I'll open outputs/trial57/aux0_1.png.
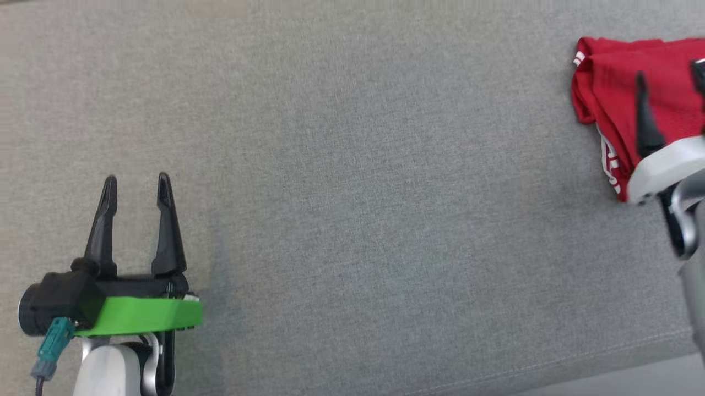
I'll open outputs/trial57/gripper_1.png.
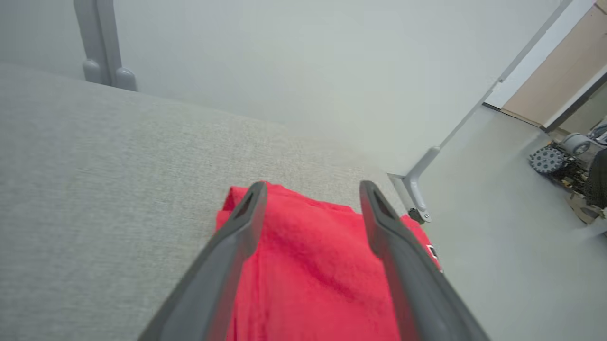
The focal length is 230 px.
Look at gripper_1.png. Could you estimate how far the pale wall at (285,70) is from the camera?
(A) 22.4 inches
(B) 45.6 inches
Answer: A
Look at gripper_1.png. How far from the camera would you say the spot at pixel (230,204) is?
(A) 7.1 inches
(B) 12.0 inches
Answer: A
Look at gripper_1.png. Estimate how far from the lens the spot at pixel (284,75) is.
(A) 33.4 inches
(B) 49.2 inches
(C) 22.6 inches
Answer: C
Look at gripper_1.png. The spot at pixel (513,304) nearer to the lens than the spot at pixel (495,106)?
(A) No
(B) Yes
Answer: B
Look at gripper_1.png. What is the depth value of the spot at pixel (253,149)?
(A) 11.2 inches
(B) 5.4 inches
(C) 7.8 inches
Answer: A
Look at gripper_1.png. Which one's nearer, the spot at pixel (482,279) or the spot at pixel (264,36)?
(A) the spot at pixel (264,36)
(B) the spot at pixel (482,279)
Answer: A
